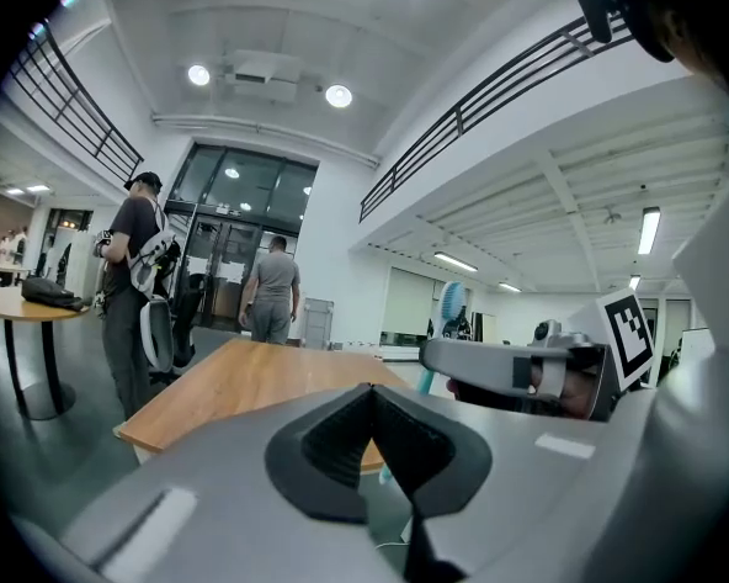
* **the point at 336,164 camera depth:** 438 centimeters
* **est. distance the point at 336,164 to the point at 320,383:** 527 centimeters
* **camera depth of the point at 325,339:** 408 centimeters
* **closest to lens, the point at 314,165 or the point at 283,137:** The point at 283,137
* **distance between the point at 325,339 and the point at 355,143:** 505 centimeters
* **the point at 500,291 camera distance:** 572 centimeters
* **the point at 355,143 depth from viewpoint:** 418 centimeters
